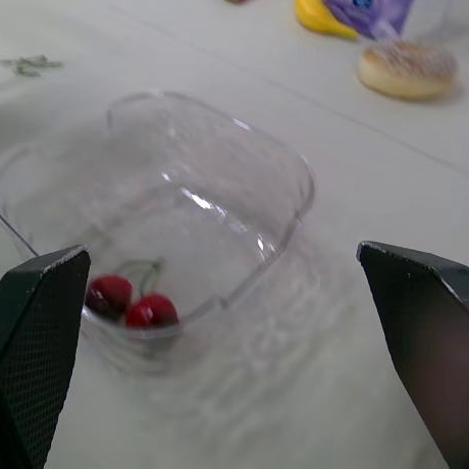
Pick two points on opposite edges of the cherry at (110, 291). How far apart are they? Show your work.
Real size ≈ 2.4 cm
Endpoints: (99, 313), (119, 275)
Size in the image = √((119 − 99)² + (313 − 275)²) = 43 px
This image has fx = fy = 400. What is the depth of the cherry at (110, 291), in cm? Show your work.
Depth = focal length × real size ÷ size in the image = 400 × 2.4 ÷ 43 = 22.3 cm
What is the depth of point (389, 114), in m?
0.378
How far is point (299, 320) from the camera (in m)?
0.240
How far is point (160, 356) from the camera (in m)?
0.227
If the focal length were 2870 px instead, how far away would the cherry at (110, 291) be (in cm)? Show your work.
Depth = focal length × real size ÷ size in the image = 2870 × 2.4 ÷ 43 = 160.2 cm
